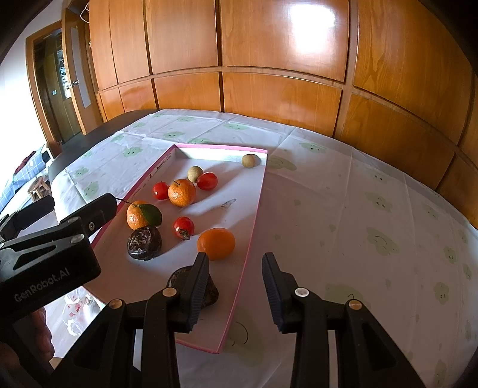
Operator: Is the smooth orange at pixel <216, 241> more than 26 millimetres wide, edge to edge? Reply YES or NO.
Robot: YES.
Operator: Could you estimate how far the wrinkled dark fruit at pixel <145, 241> is from the camera? Roughly is fine.
Robot: 186 millimetres.
